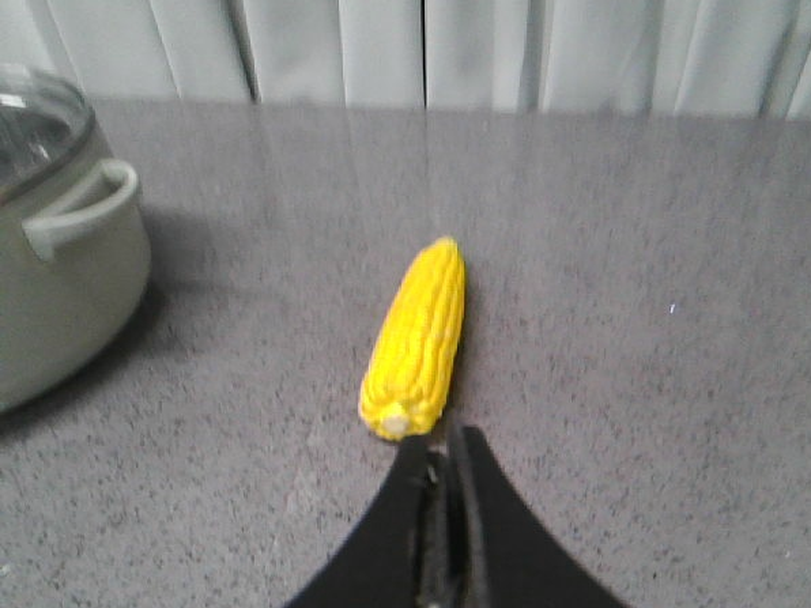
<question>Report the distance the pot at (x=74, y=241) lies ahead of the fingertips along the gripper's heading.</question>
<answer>In the gripper's forward direction, the gap from the tips to the pot at (x=74, y=241) measures 260 mm.</answer>
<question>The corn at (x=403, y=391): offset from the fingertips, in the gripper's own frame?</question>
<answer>The hand-frame displacement from the fingertips to the corn at (x=403, y=391) is 19 mm left, 99 mm down and 218 mm forward.</answer>
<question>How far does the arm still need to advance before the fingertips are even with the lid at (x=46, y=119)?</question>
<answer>Depth-wise, along the approach, the lid at (x=46, y=119) lies in front of the fingers by 361 mm.</answer>
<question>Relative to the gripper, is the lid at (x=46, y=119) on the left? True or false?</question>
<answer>true</answer>
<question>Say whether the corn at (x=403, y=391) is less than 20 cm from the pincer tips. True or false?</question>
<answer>false</answer>
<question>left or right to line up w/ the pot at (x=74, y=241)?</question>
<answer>With respect to the fingers, the pot at (x=74, y=241) is located on the left.</answer>
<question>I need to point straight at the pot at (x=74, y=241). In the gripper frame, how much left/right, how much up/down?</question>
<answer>The sideways and vertical offset from the gripper's axis to the pot at (x=74, y=241) is 201 mm left and 29 mm down.</answer>
